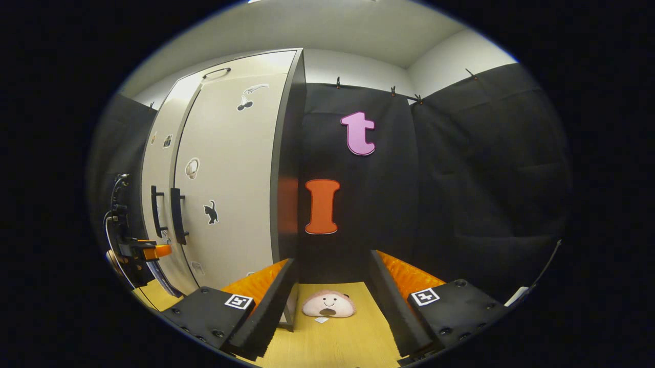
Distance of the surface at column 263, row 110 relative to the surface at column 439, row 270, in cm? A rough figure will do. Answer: 107
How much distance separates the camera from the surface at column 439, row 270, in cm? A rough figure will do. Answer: 61
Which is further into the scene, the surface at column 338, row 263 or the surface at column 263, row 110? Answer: surface at column 338, row 263
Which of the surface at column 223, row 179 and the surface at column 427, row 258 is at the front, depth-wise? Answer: surface at column 223, row 179
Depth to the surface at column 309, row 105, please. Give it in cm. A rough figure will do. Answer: 82
